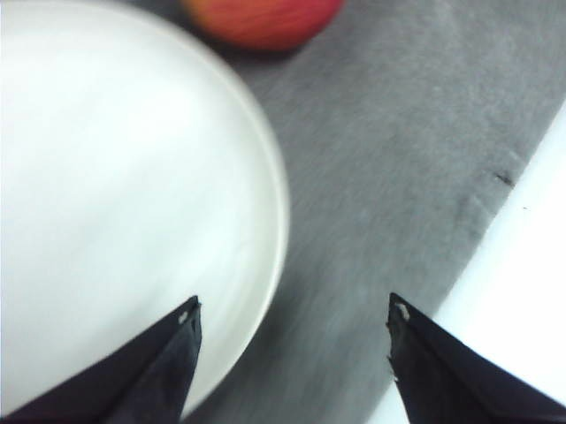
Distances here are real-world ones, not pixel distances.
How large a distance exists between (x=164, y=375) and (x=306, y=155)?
0.13 meters

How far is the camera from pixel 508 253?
0.647 feet

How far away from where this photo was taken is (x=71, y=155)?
0.19 m

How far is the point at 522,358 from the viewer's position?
0.614 feet

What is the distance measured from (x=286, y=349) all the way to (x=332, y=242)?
2.08 inches

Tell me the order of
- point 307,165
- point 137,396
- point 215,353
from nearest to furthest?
point 137,396
point 215,353
point 307,165

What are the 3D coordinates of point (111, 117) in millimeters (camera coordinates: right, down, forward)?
(-89, -46, 197)

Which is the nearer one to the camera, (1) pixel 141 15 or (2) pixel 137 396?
(2) pixel 137 396

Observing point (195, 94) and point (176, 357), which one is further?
point (195, 94)

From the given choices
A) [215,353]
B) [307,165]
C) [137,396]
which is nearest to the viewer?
[137,396]

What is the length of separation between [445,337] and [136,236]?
140mm

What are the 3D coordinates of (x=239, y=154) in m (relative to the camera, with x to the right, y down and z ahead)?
(-0.026, -0.027, 0.192)

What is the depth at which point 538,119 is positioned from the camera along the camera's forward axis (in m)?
0.21

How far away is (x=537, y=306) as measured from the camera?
0.19 meters

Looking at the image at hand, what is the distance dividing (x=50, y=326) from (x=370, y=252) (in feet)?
0.47

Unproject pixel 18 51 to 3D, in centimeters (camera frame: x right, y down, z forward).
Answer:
(-13.8, -8.0, 20.0)

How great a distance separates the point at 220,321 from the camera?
0.18 meters

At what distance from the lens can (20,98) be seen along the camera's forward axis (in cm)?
19.5

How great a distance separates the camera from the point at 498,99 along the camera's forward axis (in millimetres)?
215

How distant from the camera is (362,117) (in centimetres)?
20.7

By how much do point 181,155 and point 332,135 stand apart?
7.6 cm

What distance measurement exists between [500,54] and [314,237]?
0.478 ft

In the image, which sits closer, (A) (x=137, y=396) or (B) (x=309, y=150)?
(A) (x=137, y=396)
